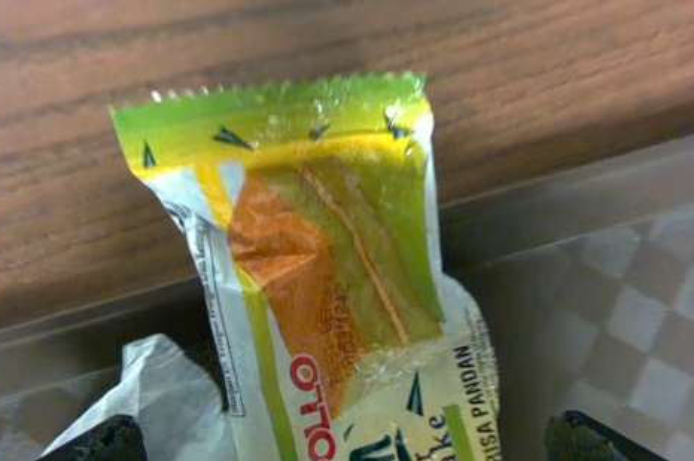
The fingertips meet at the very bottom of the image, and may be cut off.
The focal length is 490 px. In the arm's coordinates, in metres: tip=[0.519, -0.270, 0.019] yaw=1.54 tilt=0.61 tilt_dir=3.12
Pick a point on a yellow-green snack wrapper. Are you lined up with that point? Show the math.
Yellow-green snack wrapper: pixel (326, 299)
Where the gripper would land if it went straight down: (338, 439)
Gap right in the picture ~ -0.003 m
Gap up in the picture ~ 0.027 m
Picture right, in the arm's axes = (cos(yaw), sin(yaw)) = (cos(1.54), sin(1.54)) = (0.031, 1.000)
Picture up, in the arm's axes = (-sin(yaw), cos(yaw)) = (-1.000, 0.031)
Move = gap right * picture right + gap up * picture up = -0.003 * (0.031, 1.000) + 0.027 * (-1.000, 0.031) = (-0.027, -0.002) m
Target = tip + move = (0.519, -0.270) + (-0.027, -0.002) = (0.492, -0.272) m
Length of the move = sqrt((-0.027)**2 + (-0.002)**2) = 0.027 m
Lined up (within 0.02 m)? 0.027 >= 0.02, so no
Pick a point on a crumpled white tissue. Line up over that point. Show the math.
Crumpled white tissue: pixel (163, 424)
Where the gripper would land if it went straight down: (338, 439)
Gap right in the picture ~ -0.034 m
Gap up in the picture ~ 0.003 m
Picture right, in the arm's axes = (cos(yaw), sin(yaw)) = (cos(1.54), sin(1.54)) = (0.031, 1.000)
Picture up, in the arm's axes = (-sin(yaw), cos(yaw)) = (-1.000, 0.031)
Move = gap right * picture right + gap up * picture up = -0.034 * (0.031, 1.000) + 0.003 * (-1.000, 0.031) = (-0.004, -0.034) m
Target = tip + move = (0.519, -0.270) + (-0.004, -0.034) = (0.515, -0.304) m
Length of the move = sqrt((-0.004)**2 + (-0.034)**2) = 0.034 m
Lined up before the move (within 0.02 m)? 0.034 >= 0.02, so no
